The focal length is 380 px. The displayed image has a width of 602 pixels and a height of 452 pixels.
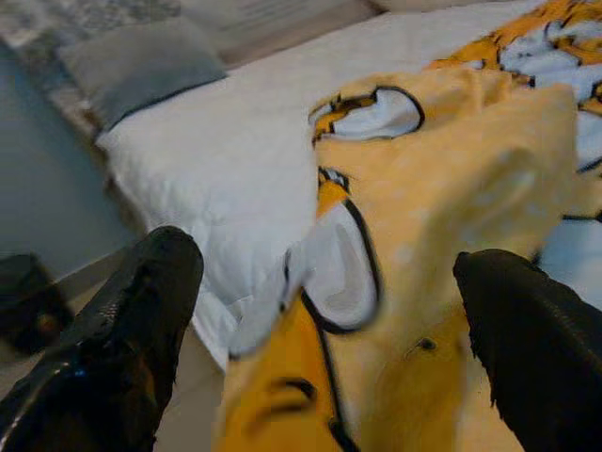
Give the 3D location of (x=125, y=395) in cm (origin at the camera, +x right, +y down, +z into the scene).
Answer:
(-2.8, 2.7, 6.1)

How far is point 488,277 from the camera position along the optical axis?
88mm

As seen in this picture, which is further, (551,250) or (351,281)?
(551,250)

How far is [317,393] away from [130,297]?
0.14m

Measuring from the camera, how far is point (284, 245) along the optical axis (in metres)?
0.38

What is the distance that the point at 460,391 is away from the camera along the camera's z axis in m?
0.20

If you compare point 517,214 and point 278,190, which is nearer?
point 517,214

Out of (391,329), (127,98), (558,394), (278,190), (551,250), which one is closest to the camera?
(558,394)

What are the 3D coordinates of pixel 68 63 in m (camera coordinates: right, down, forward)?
(-0.602, -0.412, 0.978)

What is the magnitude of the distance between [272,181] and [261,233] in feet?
0.34

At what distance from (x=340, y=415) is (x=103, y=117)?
1064 millimetres

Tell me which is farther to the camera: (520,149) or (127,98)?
(127,98)

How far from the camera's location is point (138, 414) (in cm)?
6.4

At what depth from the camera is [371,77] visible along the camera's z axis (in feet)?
1.65

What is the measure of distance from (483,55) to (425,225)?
64.2 centimetres

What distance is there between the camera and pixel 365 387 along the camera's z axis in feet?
0.56

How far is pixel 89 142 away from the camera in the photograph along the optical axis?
106.5cm

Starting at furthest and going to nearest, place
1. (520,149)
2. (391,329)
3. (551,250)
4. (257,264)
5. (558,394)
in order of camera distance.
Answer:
1. (257,264)
2. (551,250)
3. (520,149)
4. (391,329)
5. (558,394)

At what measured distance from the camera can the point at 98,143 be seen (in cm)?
100.9

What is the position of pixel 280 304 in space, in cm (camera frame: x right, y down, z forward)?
(-1.6, 5.8, 27.5)

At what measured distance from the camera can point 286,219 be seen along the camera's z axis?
41.3 centimetres

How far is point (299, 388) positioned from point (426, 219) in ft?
0.35

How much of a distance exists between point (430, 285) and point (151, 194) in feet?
1.88
